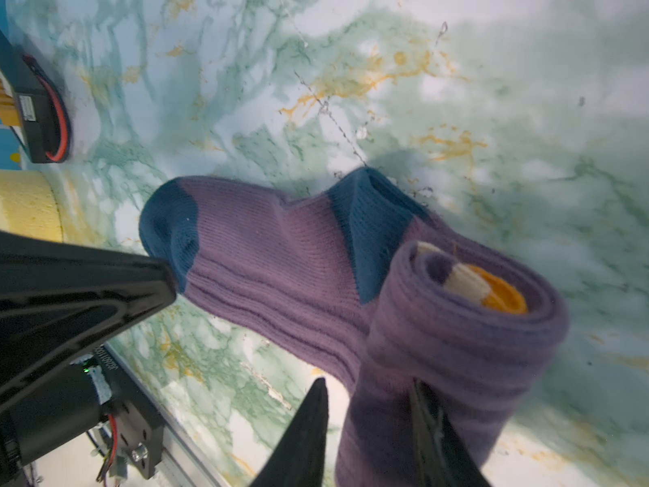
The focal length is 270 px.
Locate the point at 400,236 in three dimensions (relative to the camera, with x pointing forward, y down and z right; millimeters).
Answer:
(96, -2, 29)

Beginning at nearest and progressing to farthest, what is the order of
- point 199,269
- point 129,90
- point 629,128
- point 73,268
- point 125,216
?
point 629,128, point 73,268, point 199,269, point 129,90, point 125,216

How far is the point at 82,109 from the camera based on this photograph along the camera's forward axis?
0.27 m

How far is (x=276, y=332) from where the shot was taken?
6.03 inches

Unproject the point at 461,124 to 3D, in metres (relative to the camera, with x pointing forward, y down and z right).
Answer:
(0.089, -0.040, 0.049)

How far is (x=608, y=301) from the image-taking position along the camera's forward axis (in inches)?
2.81

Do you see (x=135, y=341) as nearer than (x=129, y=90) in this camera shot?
No

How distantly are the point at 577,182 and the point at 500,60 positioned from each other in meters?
0.04

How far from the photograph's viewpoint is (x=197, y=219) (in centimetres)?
17.6

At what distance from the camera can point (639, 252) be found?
0.07 m

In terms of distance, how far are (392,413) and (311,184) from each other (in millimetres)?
95

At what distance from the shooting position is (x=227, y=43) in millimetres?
153

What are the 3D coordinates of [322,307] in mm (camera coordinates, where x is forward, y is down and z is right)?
(132, 28, 1)

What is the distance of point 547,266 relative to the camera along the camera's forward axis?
80 mm

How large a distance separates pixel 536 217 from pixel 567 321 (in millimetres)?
33

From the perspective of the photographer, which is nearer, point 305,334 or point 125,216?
point 305,334

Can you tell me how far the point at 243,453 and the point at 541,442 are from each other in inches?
7.50

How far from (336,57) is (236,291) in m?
0.13

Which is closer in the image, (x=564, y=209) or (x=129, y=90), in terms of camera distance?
(x=564, y=209)

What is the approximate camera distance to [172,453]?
10.88 inches

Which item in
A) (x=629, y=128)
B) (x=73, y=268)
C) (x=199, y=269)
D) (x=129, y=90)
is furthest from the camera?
(x=129, y=90)

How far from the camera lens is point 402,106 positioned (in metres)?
0.10

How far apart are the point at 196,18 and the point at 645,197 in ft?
0.72
